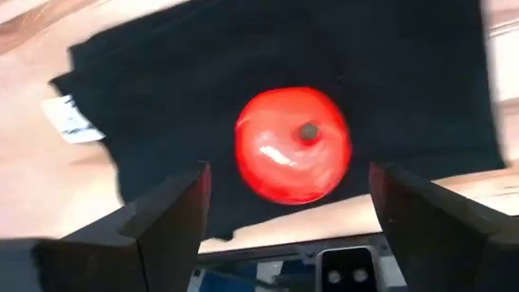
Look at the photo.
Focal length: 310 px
Vertical direction in the photo, the black cloth at x=350, y=23 to the red round toy fruit at x=291, y=128: down.
Sideways direction for the black cloth at x=350, y=23 to reach alignment with the gripper, in image terms: left.
